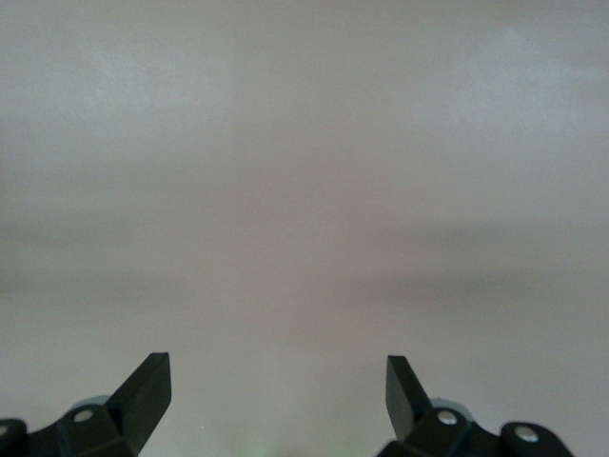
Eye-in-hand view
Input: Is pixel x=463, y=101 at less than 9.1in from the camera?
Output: No
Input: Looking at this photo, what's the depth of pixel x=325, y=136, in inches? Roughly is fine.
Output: 20in, roughly.
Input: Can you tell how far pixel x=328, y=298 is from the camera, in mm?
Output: Pixel x=328, y=298 sits about 555mm away.
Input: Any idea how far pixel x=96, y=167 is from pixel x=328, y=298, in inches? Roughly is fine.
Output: Close to 15in.
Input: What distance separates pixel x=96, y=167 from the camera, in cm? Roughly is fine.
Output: Around 51cm.
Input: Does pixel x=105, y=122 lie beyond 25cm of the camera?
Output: Yes
